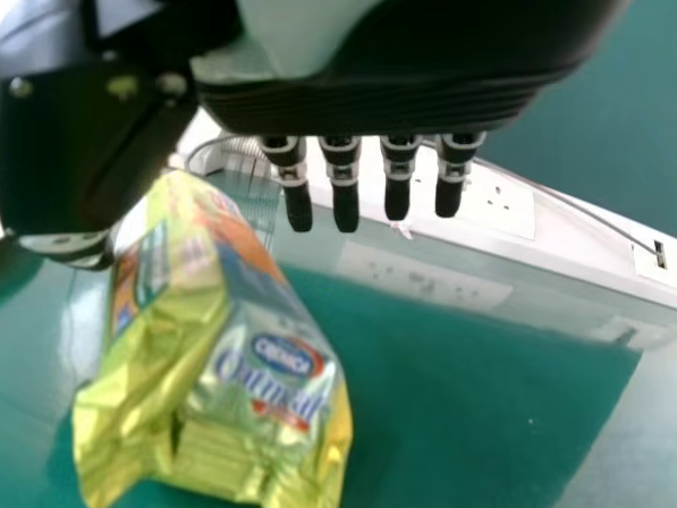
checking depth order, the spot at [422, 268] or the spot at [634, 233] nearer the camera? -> The spot at [422, 268], I think.
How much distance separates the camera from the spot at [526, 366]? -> It's roughly 8 in from the lens.
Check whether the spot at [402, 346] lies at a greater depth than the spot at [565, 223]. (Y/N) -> N
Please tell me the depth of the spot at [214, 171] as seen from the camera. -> 20 in from the camera.
